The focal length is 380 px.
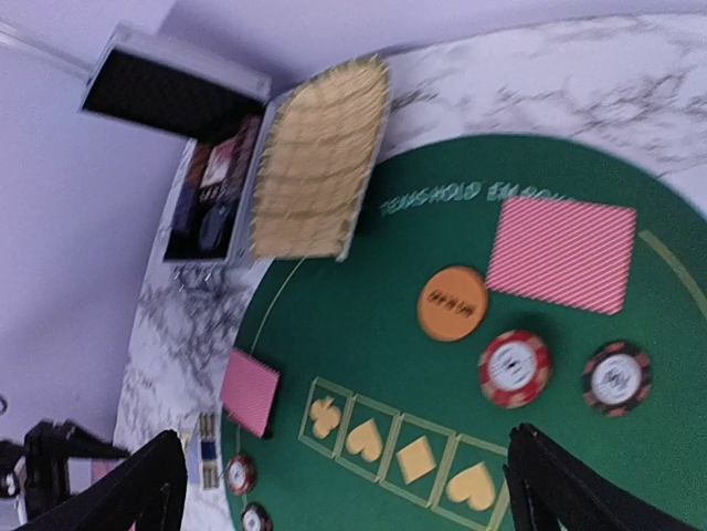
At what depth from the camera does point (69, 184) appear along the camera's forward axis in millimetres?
570

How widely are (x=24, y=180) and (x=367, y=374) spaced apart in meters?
0.68

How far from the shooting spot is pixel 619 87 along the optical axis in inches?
7.86

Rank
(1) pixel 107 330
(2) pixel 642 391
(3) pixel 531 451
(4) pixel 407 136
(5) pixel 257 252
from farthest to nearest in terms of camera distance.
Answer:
(1) pixel 107 330 → (5) pixel 257 252 → (4) pixel 407 136 → (2) pixel 642 391 → (3) pixel 531 451

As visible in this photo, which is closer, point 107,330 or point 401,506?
point 401,506

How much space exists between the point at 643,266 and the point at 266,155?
36.4cm

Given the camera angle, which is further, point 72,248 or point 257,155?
point 72,248

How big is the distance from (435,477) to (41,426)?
351 mm

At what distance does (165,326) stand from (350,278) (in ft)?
1.25

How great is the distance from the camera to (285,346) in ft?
1.15

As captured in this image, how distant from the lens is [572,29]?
0.23 m

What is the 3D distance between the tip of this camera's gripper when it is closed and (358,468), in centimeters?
19.8

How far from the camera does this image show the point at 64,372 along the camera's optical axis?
1.973 ft

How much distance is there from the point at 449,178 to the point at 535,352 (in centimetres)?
14.6

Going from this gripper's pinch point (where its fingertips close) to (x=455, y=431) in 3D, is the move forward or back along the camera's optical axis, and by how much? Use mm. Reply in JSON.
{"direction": "forward", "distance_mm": 129}

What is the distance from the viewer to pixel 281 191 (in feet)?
1.26

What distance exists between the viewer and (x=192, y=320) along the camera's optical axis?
492mm

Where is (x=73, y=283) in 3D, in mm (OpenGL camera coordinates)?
(-521, -40, -603)

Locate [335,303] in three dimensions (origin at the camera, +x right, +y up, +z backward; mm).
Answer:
(-8, -35, -322)

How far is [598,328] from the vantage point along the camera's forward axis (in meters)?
0.18

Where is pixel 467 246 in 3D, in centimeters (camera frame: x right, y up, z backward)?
(8.5, 1.1, -25.4)

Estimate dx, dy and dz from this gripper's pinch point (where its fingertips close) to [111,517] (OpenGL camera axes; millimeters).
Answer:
(-48, 0, 39)

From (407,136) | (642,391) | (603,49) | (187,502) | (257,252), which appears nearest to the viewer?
(642,391)

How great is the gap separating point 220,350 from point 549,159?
38.9 centimetres

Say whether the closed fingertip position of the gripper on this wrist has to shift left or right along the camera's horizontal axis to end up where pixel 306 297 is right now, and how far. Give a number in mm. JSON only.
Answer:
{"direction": "left", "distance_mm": 36}

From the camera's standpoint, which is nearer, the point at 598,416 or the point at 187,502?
the point at 598,416

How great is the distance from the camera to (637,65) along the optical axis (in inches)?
7.51
